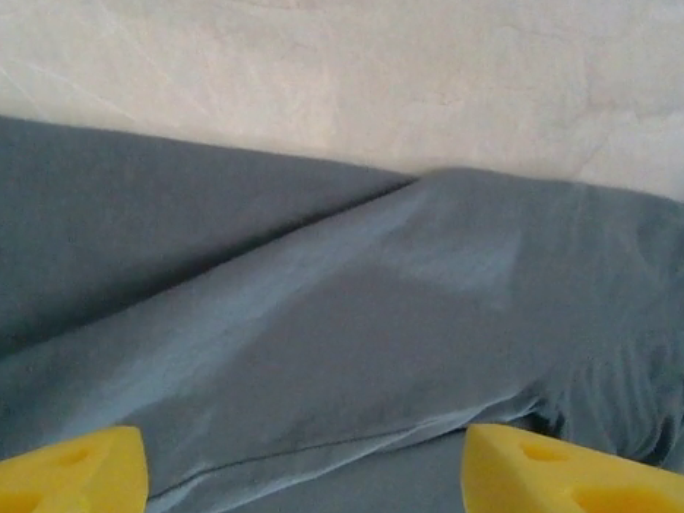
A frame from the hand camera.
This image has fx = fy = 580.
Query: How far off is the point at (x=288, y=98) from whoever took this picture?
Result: 22.5 cm
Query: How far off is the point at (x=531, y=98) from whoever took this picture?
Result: 32.7 cm
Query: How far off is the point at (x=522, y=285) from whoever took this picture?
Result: 34.8 cm
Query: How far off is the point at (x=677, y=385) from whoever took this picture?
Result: 49.6 cm
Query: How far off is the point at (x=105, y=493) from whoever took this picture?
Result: 7.5 cm
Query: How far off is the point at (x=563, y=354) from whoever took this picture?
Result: 38.5 cm
